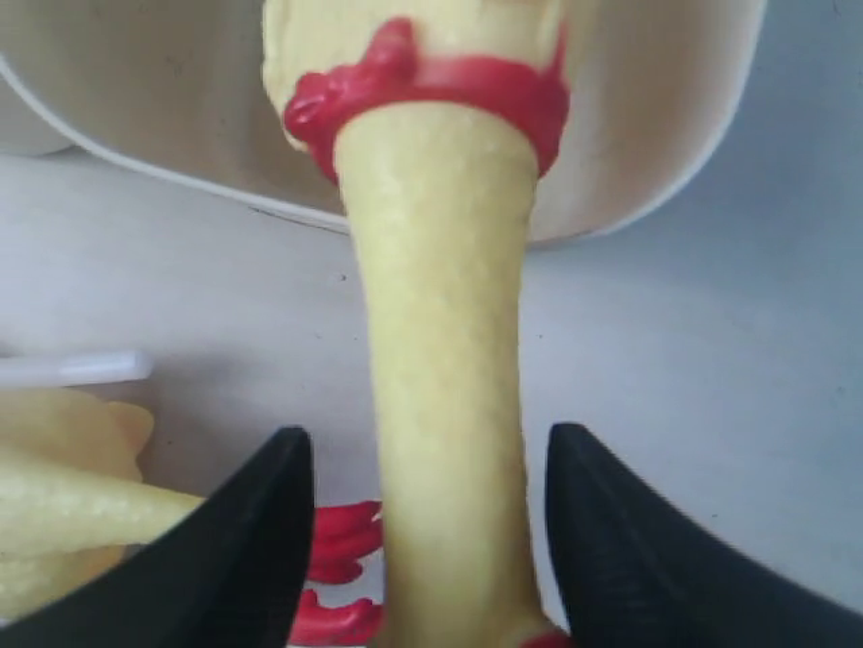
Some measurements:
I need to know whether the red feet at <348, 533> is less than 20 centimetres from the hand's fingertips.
Yes

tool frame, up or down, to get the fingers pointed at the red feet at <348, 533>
Down

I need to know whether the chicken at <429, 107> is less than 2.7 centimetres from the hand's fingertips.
No

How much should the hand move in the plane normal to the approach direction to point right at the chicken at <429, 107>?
Right: 0.1 centimetres, then up: 6.1 centimetres

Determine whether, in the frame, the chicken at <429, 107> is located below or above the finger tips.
Above

